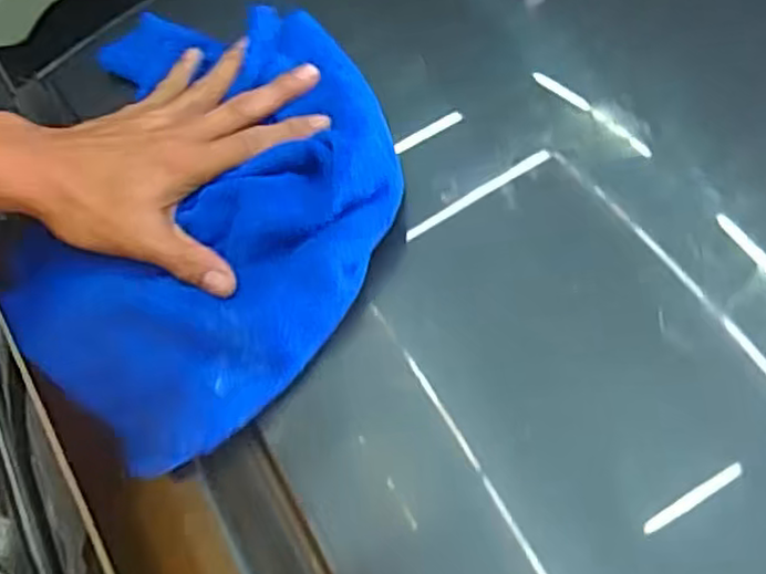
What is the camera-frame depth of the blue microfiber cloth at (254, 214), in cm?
45.2
